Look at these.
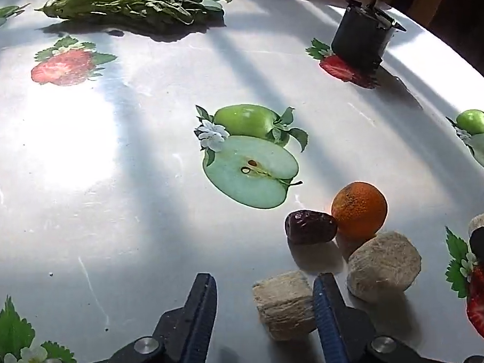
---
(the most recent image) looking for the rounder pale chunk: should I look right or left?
right
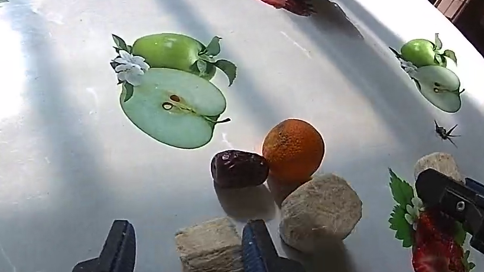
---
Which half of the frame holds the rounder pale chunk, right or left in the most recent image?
right
